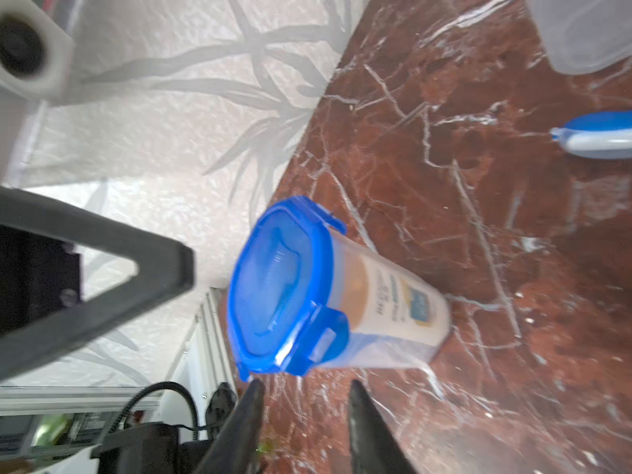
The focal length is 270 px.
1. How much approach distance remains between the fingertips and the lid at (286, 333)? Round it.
1in.
